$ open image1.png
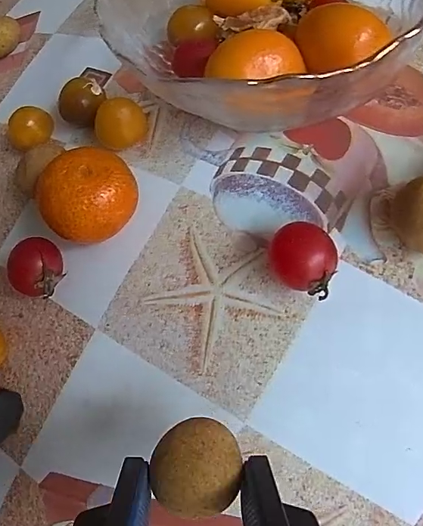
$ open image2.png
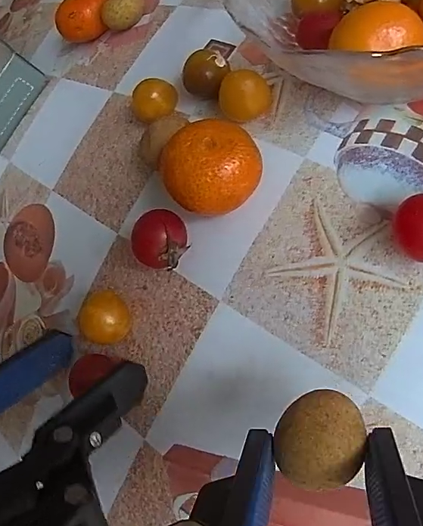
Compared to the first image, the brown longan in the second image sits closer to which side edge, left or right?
right
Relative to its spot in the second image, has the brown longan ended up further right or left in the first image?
left
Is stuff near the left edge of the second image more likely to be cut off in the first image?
yes
